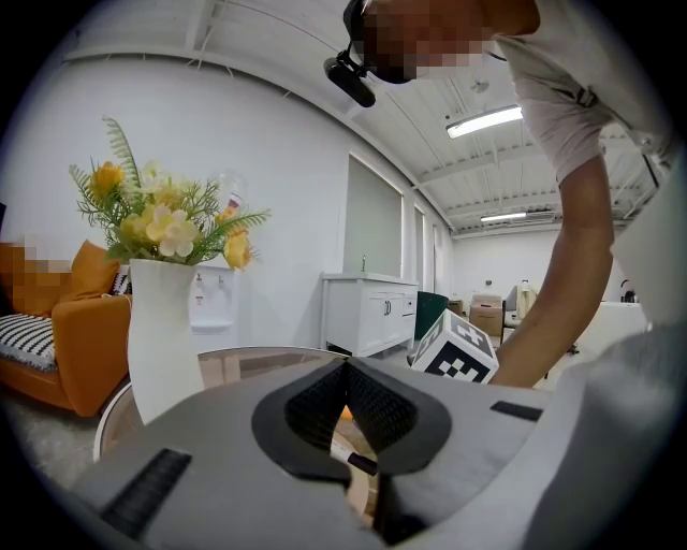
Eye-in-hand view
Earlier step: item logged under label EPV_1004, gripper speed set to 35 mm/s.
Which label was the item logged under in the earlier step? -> EPV_1004
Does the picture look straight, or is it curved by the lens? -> It is curved by a wide fisheye lens, with dark corners around the view.
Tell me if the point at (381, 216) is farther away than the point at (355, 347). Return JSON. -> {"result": true}
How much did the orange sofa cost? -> Can't tell from the photo.
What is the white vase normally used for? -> It is normally used for holding flowers.
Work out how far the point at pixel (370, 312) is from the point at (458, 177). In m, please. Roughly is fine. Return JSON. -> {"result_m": 3.5}
